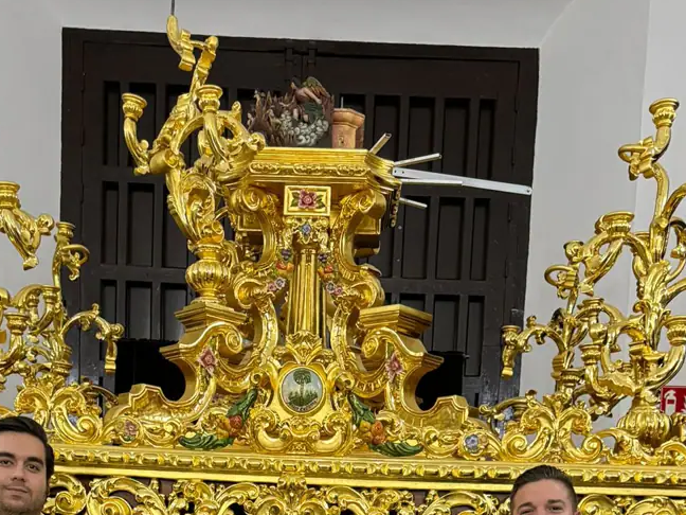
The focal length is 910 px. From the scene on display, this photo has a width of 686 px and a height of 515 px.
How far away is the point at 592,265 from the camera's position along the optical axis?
250 cm

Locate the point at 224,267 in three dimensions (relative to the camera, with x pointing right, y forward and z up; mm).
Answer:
(-331, 2531, -28)

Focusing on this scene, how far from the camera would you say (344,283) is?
8.10 ft

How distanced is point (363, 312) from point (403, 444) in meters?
0.38

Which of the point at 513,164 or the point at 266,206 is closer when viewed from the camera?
the point at 266,206

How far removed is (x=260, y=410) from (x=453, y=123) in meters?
2.63

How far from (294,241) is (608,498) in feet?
3.34

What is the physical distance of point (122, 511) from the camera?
7.22ft

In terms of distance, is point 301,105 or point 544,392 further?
point 544,392

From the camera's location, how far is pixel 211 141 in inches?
97.0

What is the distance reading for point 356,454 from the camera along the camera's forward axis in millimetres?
2302

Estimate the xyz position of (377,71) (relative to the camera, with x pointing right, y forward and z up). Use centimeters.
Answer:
(17, 453, 92)

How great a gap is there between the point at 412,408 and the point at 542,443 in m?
0.34

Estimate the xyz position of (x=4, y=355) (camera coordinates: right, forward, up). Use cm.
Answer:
(-90, 238, -26)

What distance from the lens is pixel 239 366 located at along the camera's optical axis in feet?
7.91

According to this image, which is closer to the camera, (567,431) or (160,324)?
(567,431)

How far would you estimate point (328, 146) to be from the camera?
2613 mm

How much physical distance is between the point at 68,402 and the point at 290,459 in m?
0.59

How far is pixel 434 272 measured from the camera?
451 centimetres

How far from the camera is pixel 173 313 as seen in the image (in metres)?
4.40

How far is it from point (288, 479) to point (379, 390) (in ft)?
1.12
